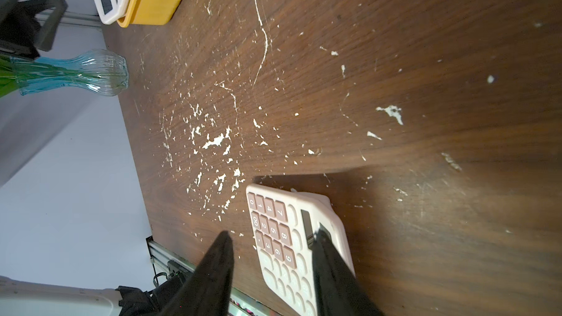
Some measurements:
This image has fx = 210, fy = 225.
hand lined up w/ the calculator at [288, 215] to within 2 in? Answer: No
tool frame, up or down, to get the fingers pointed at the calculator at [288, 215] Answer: Down
